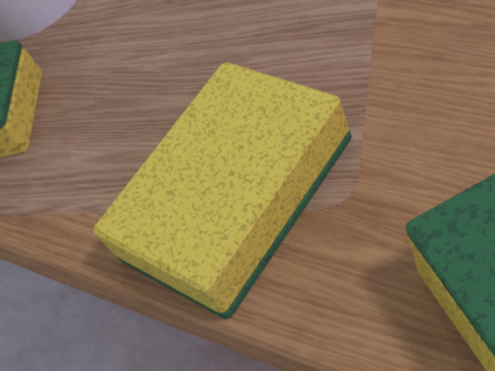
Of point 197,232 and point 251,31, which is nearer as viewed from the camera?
point 197,232

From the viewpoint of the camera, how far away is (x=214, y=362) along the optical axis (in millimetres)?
1096

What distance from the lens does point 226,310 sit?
321mm

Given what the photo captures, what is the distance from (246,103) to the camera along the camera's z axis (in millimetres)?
354

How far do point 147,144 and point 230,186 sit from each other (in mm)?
92

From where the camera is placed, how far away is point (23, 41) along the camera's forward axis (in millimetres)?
494

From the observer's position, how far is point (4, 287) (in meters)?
1.30

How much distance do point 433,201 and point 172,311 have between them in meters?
0.13

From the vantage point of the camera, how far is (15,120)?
42.3 cm

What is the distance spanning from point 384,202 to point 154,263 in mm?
107

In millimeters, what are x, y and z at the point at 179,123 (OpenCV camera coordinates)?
(-33, -30, 361)

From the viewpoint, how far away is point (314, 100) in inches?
13.45

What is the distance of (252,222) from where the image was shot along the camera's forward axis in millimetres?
315

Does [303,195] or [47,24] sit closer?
[303,195]

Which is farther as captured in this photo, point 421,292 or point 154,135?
point 154,135

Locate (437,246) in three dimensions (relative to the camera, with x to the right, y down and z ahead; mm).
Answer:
(70, 23, 273)

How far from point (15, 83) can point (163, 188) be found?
0.15 meters
